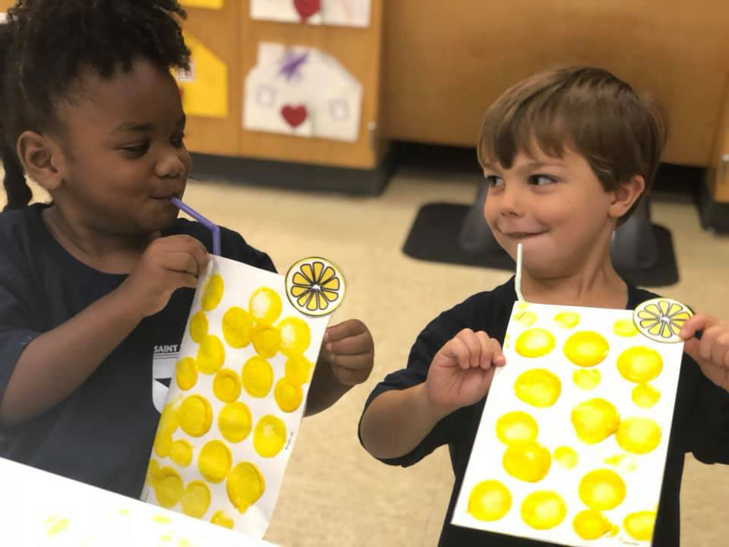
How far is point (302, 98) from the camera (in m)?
1.998
